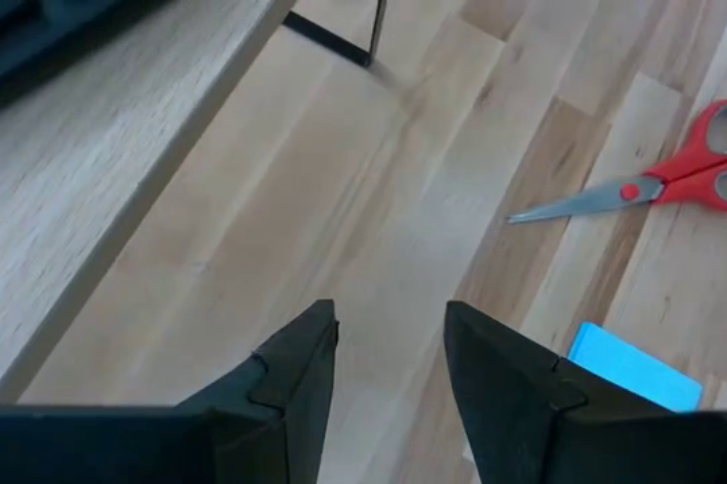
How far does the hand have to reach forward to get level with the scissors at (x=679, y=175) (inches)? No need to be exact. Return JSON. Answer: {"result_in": 7}
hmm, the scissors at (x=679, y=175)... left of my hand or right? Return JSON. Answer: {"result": "right"}
